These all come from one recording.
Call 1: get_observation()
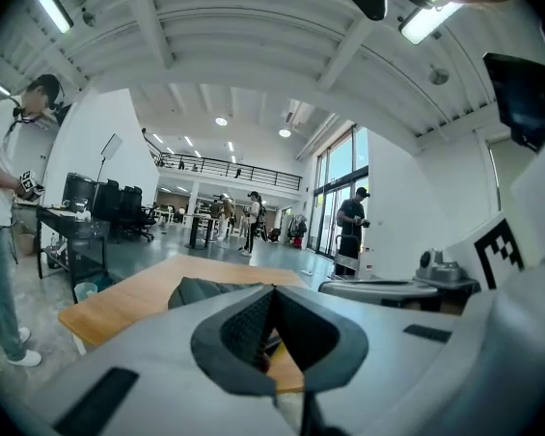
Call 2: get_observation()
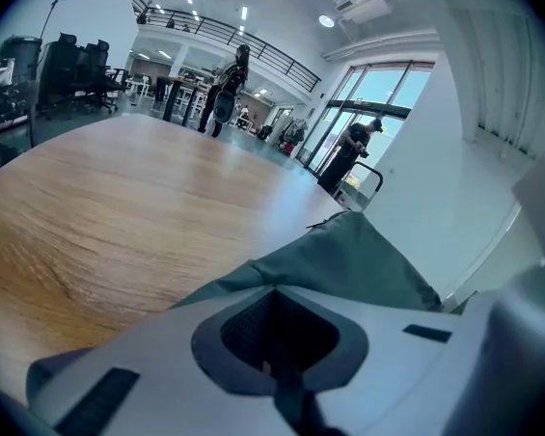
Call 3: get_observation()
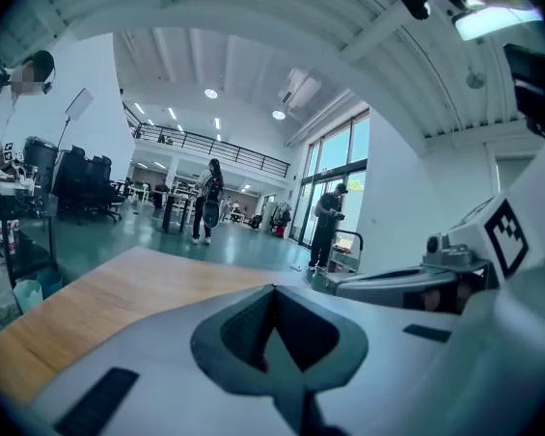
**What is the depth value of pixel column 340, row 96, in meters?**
About 3.39 m

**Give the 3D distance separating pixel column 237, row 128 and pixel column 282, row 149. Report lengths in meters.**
About 2.28 m

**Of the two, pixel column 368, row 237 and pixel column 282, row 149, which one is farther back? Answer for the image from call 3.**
Pixel column 282, row 149

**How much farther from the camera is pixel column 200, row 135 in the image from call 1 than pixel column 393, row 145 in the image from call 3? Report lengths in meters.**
4.10 m

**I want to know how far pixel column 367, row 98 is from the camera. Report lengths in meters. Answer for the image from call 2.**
About 3.06 m

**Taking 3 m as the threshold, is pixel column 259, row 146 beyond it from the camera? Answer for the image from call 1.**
Yes

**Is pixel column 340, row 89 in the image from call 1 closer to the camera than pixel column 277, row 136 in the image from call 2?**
Yes

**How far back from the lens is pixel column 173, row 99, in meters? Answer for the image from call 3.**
About 4.79 m

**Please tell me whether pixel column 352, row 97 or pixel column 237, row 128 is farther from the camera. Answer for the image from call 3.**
Pixel column 237, row 128

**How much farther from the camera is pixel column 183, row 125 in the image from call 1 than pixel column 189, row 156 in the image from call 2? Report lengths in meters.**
5.79 m

